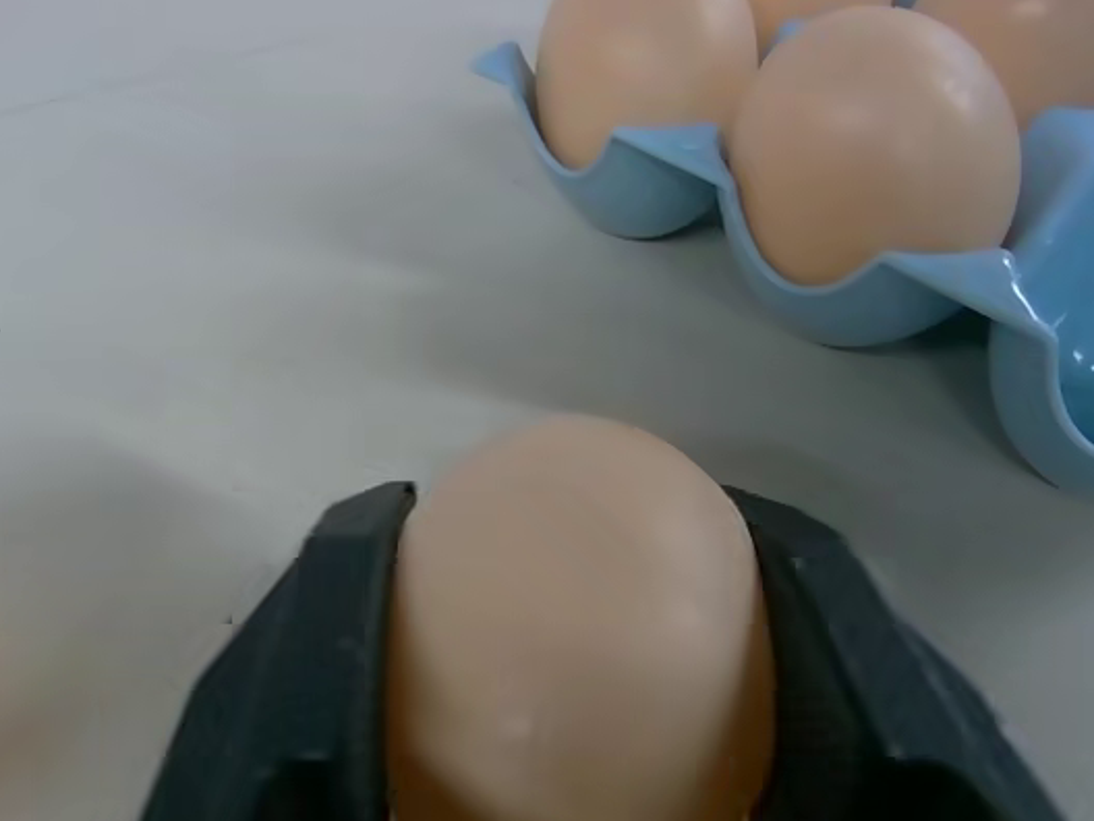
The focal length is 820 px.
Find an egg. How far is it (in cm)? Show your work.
Position in the image: (873, 146)
Edge pixels: (843, 12), (897, 250)
Size in pixels = √((897 − 843)² + (250 − 12)²) = 244 px
Real size ≈ 3.7 cm
Distance from the camera = focal length × real size / size in pixels = 820 × 3.7 / 244 = 12.4 cm
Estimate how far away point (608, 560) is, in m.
0.07
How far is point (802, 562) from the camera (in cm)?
7.4
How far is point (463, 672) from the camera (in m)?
0.07
